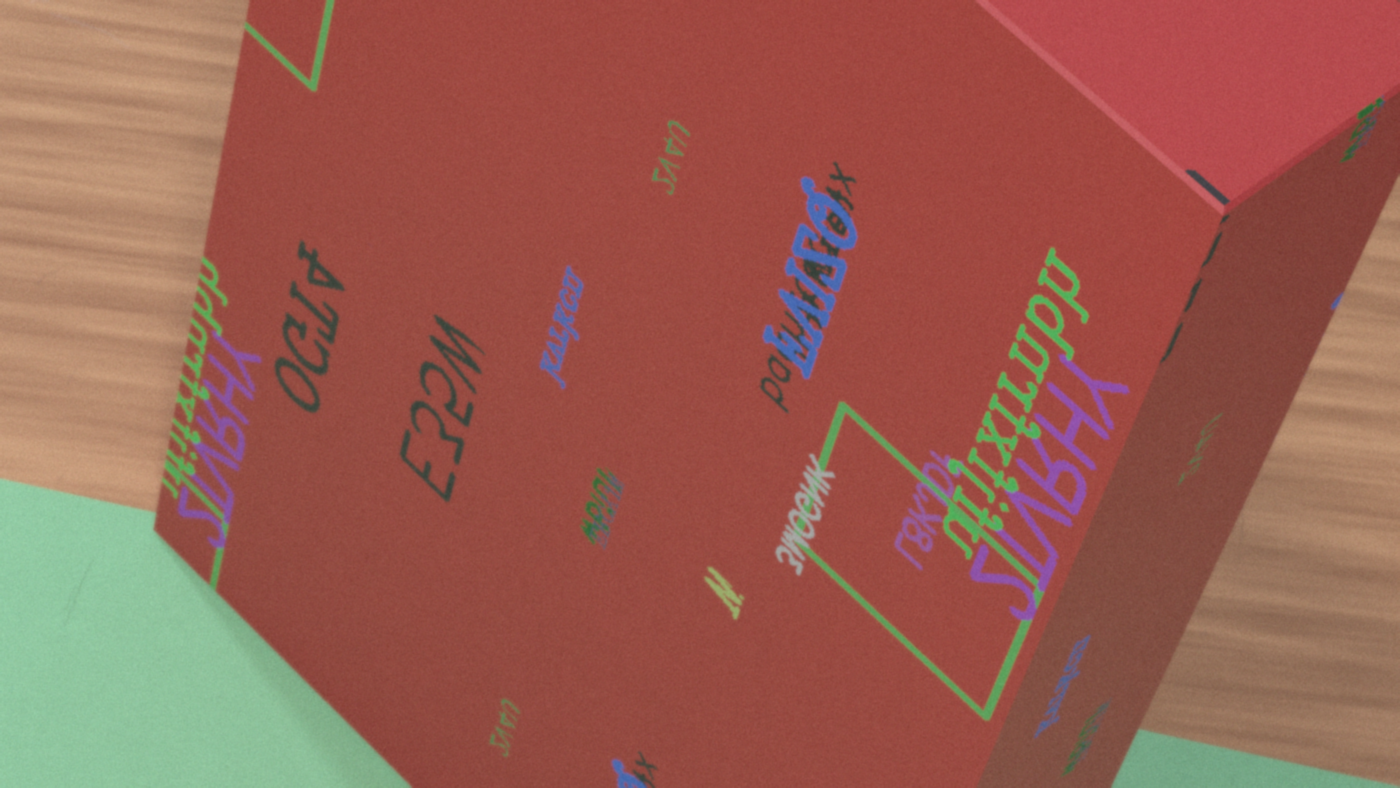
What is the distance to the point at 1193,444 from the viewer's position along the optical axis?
0.759m

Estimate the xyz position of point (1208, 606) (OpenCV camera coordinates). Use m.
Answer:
(0.104, 0.043, 1.009)

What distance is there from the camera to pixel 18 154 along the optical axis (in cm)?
102.1

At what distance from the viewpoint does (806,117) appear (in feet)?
2.457

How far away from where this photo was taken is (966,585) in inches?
30.63

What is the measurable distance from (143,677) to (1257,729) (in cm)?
22.4

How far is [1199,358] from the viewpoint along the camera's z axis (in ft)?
2.394

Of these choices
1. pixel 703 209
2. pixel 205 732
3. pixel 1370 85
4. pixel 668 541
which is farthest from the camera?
pixel 205 732

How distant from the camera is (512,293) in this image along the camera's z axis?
832mm

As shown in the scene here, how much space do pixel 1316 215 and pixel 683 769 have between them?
194mm

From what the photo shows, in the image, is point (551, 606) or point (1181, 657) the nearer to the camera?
point (551, 606)

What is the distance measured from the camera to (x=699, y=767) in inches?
33.95

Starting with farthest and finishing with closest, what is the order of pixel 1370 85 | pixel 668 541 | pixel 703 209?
pixel 668 541 → pixel 703 209 → pixel 1370 85

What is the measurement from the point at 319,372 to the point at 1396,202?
0.985 ft

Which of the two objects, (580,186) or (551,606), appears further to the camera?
(551,606)

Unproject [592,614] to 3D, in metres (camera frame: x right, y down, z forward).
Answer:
(-0.019, 0.039, 0.863)

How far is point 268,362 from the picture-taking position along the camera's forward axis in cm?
90.2

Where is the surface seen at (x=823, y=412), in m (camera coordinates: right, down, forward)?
(0.020, 0.003, 0.783)

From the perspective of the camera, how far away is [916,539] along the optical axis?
30.78 inches

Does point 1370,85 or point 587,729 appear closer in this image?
point 1370,85

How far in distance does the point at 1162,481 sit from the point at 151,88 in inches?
13.56

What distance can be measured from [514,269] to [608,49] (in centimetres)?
6.3

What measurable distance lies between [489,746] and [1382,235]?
10.73 inches
